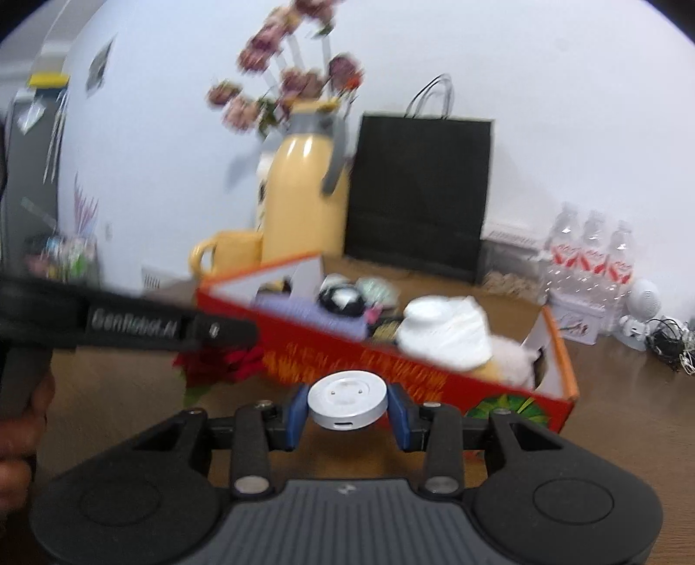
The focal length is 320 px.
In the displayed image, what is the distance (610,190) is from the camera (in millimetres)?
442

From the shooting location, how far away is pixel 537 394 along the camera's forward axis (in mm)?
165

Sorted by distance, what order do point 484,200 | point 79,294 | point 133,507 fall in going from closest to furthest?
1. point 133,507
2. point 79,294
3. point 484,200

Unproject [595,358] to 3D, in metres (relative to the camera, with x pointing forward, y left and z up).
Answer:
(0.382, -0.376, -0.069)

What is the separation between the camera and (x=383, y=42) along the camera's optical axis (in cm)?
53.8

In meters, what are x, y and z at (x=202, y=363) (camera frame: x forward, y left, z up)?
(0.154, 0.075, -0.026)

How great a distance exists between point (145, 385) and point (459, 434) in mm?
268

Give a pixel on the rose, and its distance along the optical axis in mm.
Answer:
(220, 362), 156 mm

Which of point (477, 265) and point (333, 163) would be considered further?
point (477, 265)

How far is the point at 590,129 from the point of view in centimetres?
42.1

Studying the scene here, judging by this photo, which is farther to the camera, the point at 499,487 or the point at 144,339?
the point at 144,339

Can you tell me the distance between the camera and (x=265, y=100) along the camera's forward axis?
1.804ft

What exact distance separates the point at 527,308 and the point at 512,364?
0.407ft

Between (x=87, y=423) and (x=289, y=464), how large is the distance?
167 mm

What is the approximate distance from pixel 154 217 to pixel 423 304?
1.148m

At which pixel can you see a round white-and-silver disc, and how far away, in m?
[347, 403], 0.129 m

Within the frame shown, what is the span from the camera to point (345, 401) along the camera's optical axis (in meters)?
0.131

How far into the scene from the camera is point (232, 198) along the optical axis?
32.97 inches

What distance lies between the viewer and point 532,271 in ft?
1.483
